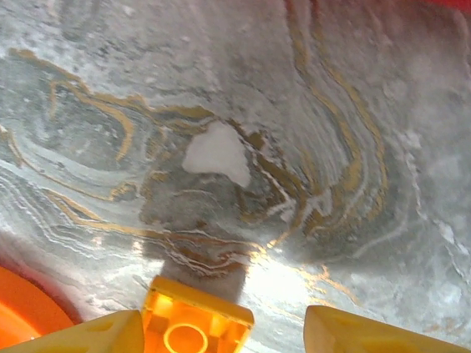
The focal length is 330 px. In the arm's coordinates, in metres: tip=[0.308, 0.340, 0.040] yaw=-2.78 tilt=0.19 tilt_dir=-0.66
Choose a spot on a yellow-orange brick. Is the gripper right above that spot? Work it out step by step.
Yellow-orange brick: pixel (190, 342)
Spot straight below the gripper: (226, 306)
Error right in the image ≈ -0.012 m
Error up in the image ≈ -0.012 m
Image right, in the arm's axes = (cos(yaw), sin(yaw)) = (cos(-2.78), sin(-2.78)) = (-0.935, -0.354)
Image up, in the arm's axes = (-sin(yaw), cos(yaw)) = (0.354, -0.935)
Move = error right * image right + error up * image up = -0.012 * (-0.935, -0.354) + (-0.012) * (0.354, -0.935) = (0.007, 0.015) m
Goal = tip + move = (0.308, 0.340) + (0.007, 0.015) = (0.315, 0.355) m
Length of the move = sqrt(0.007^2 + 0.015^2) = 0.017 m
Lined up (within 0.02 m)? 0.017 < 0.02, so yes
